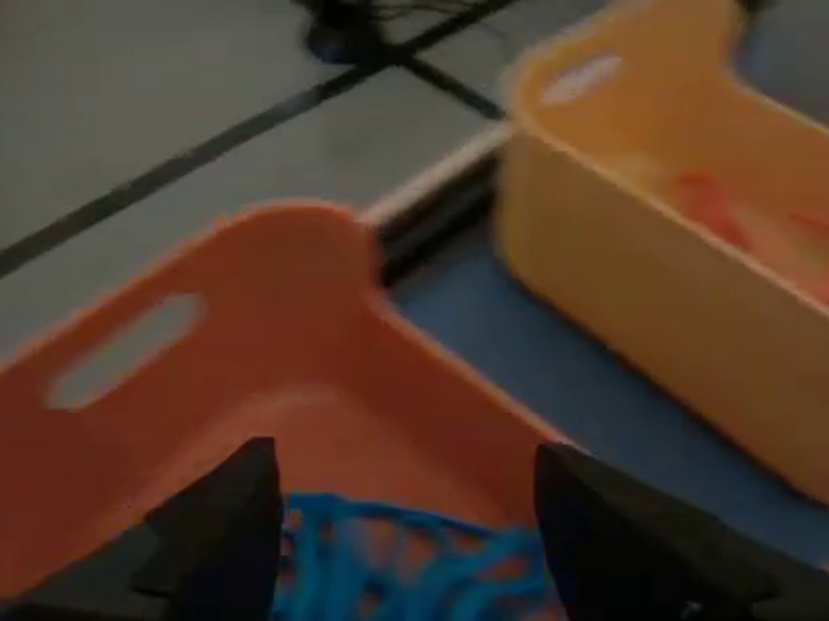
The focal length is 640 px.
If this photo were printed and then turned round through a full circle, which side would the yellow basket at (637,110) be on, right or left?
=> right
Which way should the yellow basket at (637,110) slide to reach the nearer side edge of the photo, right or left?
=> right
